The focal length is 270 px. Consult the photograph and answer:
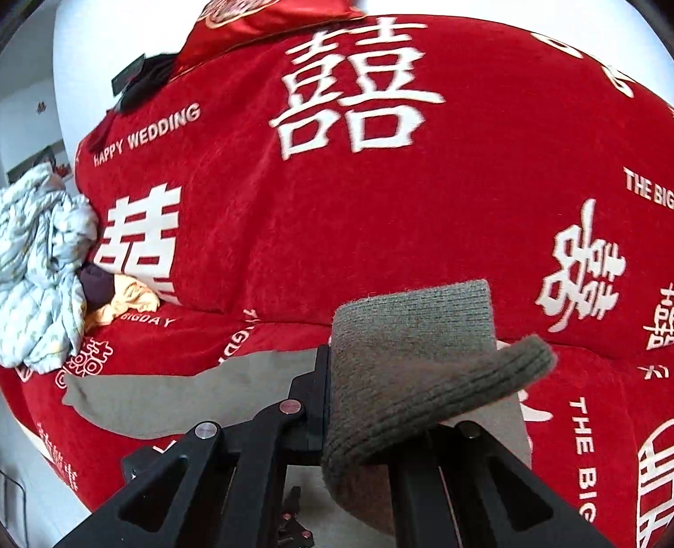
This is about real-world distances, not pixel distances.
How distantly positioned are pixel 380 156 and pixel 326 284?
21.2 centimetres

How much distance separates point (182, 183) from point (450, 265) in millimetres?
521

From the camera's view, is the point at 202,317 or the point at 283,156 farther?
the point at 202,317

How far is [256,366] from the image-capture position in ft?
1.207

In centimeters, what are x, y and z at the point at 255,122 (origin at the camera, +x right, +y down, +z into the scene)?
(-13.9, -26.1, 40.1)

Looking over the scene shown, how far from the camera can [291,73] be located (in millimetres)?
351

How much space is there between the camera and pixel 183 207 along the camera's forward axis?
484 millimetres

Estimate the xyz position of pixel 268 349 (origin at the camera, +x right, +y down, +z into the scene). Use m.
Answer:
(-0.110, 0.120, 0.417)

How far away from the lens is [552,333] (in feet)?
1.149

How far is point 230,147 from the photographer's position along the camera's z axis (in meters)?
0.430

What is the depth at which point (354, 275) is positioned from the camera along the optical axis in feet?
1.346

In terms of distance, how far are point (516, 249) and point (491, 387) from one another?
34.2 centimetres

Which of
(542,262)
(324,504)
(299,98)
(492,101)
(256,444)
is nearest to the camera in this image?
(256,444)

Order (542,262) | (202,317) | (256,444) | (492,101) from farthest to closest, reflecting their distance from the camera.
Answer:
(202,317), (542,262), (492,101), (256,444)

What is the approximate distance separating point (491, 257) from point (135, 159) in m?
0.786

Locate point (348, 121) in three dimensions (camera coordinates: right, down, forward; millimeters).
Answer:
(17, -215, 343)

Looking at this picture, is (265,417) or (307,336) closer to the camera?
(265,417)

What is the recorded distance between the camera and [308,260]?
42.7cm

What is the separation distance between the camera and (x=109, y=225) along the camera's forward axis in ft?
1.818

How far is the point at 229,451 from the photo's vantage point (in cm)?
6.5

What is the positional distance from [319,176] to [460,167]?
200 millimetres

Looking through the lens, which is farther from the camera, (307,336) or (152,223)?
(152,223)

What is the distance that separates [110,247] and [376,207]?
684 millimetres
